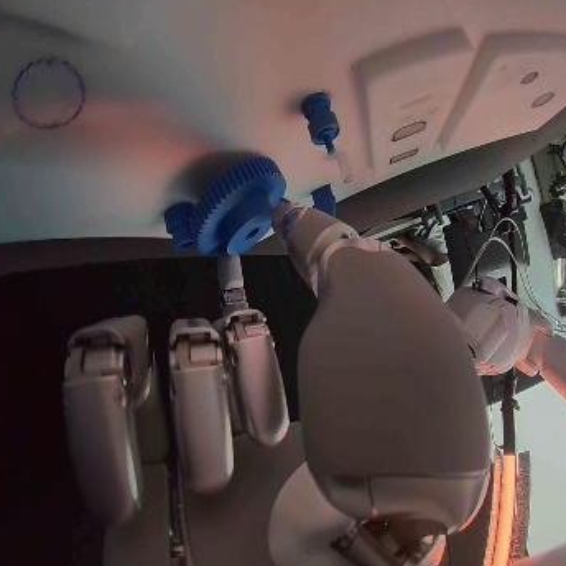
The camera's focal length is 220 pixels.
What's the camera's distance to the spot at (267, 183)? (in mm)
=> 120
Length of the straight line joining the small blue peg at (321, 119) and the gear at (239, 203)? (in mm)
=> 55
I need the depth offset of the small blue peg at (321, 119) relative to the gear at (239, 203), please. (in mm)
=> -29
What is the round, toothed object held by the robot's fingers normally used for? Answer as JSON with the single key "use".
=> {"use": "passing turning motion between parts of a machine"}
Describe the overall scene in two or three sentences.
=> A robotic hand with grey, jointed fingers is holding a blue toothed wheel near a pale surface. A few smaller blue parts are also near that surface, which has shallow recesses on one side. The background on the right is cluttered with cables and equipment, and there is a glowing orange strip near the bottom.
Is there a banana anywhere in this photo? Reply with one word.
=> No
